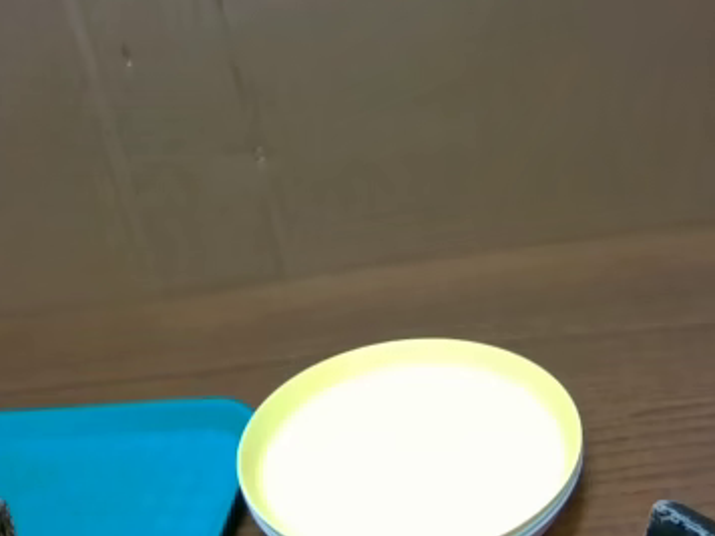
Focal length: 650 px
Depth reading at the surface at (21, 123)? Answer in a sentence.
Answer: From the look of it, the surface at (21, 123) is 24.7 inches from the camera.
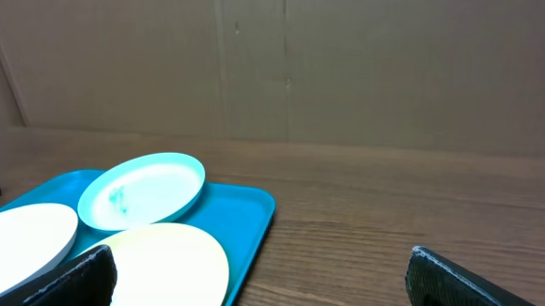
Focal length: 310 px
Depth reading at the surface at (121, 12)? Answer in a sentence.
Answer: From the look of it, the surface at (121, 12) is 26.0 inches from the camera.
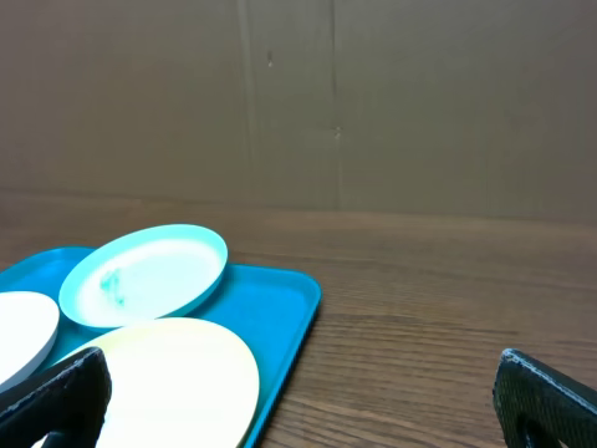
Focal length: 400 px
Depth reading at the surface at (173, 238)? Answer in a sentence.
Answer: From the look of it, the surface at (173, 238) is 21.1 inches from the camera.
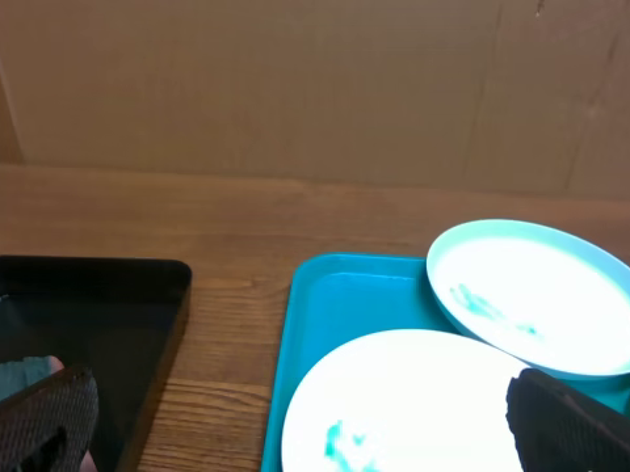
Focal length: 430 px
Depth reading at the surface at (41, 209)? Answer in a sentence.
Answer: From the look of it, the surface at (41, 209) is 20.4 inches from the camera.
